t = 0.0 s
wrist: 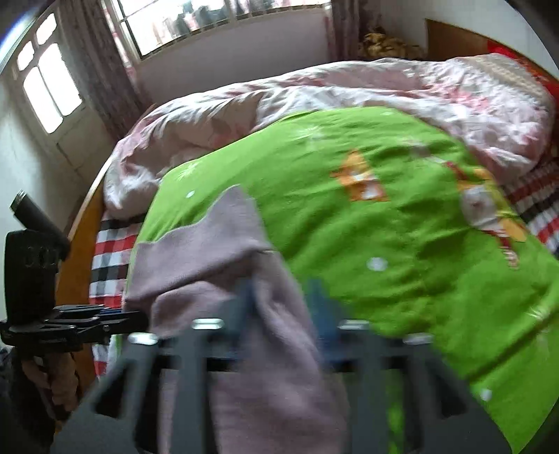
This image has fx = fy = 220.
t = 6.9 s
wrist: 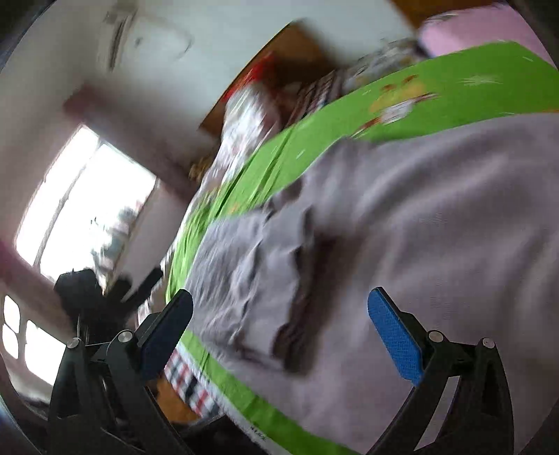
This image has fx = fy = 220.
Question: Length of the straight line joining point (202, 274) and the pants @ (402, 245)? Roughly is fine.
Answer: A straight line from point (202, 274) to the pants @ (402, 245) would be 30 centimeters long.

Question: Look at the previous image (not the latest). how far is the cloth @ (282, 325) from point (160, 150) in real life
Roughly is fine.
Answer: Straight-line distance, point (160, 150) to the cloth @ (282, 325): 53 centimeters.

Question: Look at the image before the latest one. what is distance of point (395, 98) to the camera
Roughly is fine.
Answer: From the lens, point (395, 98) is about 42 centimeters away.

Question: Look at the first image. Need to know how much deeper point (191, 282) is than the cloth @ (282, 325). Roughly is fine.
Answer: The extra depth of point (191, 282) over the cloth @ (282, 325) is 4 centimeters.

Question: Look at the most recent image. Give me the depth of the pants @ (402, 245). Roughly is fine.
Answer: The depth of the pants @ (402, 245) is 16 centimeters.

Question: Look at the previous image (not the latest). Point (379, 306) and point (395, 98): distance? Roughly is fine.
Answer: From point (379, 306) to point (395, 98) it is 54 centimeters.

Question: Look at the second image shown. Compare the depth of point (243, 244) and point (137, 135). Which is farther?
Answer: When point (243, 244) and point (137, 135) are compared by camera distance, the farther is point (137, 135).

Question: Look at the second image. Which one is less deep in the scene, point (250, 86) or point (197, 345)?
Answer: Between point (250, 86) and point (197, 345), the one closer to the camera is point (197, 345).

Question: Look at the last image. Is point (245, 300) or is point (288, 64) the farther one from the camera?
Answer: Looking at point (245, 300) and point (288, 64), the one further back is point (288, 64).

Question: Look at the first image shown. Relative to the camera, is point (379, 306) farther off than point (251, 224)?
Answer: no

